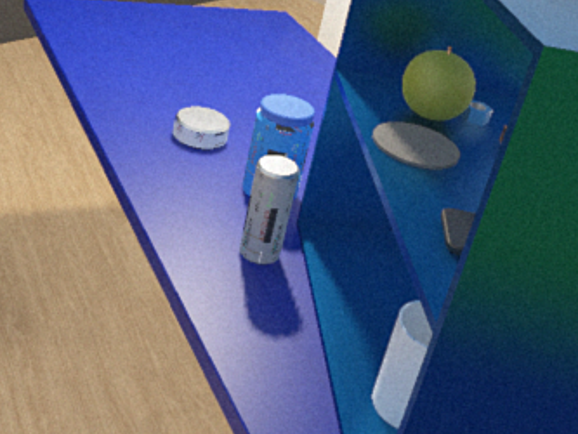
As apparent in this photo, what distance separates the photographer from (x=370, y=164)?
838 millimetres

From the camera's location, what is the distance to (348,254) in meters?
1.104

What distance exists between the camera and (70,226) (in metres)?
2.570

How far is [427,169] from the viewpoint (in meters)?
0.842

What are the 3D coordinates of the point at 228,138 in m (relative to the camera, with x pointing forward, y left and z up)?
(1.339, 0.097, 0.128)

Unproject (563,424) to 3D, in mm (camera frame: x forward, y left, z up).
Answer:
(688, -229, -173)

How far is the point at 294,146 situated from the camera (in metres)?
1.137

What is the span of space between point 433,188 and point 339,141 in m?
0.296

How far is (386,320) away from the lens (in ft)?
3.280

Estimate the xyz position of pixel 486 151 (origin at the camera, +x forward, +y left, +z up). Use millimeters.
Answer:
(909, -221, 72)

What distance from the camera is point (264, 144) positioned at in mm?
1140

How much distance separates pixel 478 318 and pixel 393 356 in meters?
0.233

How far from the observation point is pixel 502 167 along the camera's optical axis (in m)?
0.541

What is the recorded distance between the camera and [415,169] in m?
0.837
